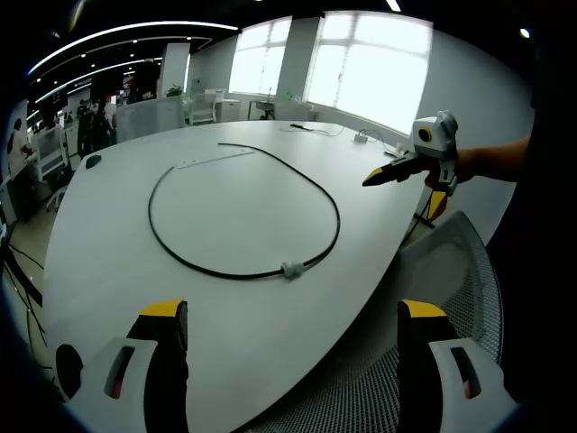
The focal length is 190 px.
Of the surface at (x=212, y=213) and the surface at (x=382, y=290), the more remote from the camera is the surface at (x=212, y=213).
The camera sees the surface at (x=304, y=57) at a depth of 2412 millimetres.
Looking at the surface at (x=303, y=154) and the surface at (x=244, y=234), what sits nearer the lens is the surface at (x=244, y=234).
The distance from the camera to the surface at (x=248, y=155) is 649 millimetres.
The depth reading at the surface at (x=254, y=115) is 3236 millimetres.
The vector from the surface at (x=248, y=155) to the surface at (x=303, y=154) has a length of 237 millimetres.
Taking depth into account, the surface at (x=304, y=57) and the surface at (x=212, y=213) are 3472 millimetres apart.
